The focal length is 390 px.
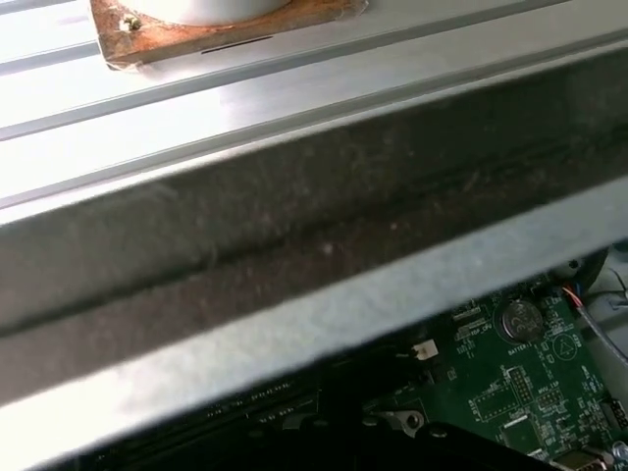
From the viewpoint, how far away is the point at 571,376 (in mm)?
185

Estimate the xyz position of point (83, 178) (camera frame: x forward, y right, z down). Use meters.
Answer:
(0.202, -0.121, -0.033)

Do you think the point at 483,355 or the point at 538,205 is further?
the point at 483,355

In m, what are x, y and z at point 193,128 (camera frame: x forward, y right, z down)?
(0.214, -0.067, -0.062)

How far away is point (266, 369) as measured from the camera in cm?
3.1

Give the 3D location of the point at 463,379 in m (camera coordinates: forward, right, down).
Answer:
(0.179, 0.069, 0.064)

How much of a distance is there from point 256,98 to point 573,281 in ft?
0.665

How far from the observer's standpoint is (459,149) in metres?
0.035

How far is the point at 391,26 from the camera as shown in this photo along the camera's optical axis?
0.795 ft

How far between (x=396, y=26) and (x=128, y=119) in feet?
0.564

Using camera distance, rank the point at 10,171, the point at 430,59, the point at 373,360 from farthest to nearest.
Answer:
the point at 430,59 → the point at 10,171 → the point at 373,360

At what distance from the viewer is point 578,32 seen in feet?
0.838

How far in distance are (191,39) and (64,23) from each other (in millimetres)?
77

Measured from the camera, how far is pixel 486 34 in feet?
0.813

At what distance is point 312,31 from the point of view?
0.776ft

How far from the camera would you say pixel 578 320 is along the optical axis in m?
0.211

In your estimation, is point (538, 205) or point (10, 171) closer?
point (538, 205)

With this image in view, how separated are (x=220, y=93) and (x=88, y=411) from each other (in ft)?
0.713

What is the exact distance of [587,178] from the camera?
0.124ft

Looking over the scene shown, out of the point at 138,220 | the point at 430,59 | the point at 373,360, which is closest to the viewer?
the point at 138,220

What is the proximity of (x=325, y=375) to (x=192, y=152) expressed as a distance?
0.135 m

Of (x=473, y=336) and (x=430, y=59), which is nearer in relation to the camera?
(x=473, y=336)

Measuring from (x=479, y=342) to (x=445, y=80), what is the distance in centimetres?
15.5
